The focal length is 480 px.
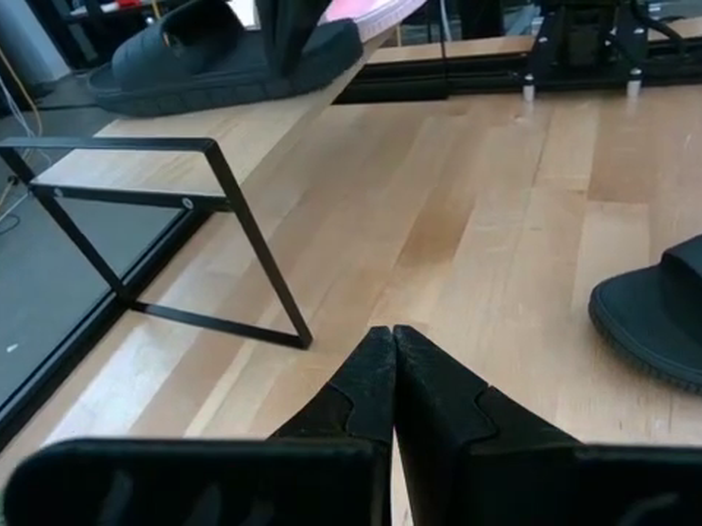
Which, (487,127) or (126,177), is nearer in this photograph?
(126,177)

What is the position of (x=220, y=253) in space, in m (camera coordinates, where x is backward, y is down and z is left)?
(-0.481, -0.010, 0.133)

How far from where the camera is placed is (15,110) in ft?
12.87

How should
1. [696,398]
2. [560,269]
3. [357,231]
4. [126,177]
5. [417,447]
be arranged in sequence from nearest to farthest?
[417,447], [696,398], [126,177], [560,269], [357,231]

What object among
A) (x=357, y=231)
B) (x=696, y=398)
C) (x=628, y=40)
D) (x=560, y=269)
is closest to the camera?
(x=696, y=398)

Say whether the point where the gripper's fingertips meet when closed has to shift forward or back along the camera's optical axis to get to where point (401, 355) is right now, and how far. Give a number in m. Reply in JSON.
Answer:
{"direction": "back", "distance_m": 0.022}

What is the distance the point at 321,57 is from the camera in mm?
327

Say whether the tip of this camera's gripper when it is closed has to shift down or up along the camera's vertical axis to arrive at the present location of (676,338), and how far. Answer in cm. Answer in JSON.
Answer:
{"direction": "down", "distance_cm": 2.3}

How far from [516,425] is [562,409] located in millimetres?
252

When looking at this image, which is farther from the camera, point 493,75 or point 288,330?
point 493,75

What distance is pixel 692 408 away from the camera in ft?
0.86

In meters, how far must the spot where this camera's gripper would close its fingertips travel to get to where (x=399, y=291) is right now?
0.28

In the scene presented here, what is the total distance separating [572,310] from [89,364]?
393 millimetres

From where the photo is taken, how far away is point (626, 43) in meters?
0.52

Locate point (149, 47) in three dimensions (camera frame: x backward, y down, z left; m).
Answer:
(-0.356, -0.163, 0.152)

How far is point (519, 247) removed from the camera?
38.6 cm

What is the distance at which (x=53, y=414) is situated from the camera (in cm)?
37.5

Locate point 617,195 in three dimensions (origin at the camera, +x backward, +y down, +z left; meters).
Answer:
(-0.402, -0.058, -0.227)

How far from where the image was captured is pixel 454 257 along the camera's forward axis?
0.40 metres

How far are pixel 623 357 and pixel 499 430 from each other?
281 mm

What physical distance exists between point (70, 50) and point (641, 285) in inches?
229.18

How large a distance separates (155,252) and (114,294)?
6.0 cm

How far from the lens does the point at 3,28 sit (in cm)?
436.2

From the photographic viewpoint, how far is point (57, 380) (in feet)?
1.29

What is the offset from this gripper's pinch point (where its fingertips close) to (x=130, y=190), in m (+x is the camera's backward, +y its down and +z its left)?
(-0.191, -0.067, 0.150)

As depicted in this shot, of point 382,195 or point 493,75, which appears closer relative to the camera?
point 382,195

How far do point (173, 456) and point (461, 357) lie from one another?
30.7 centimetres
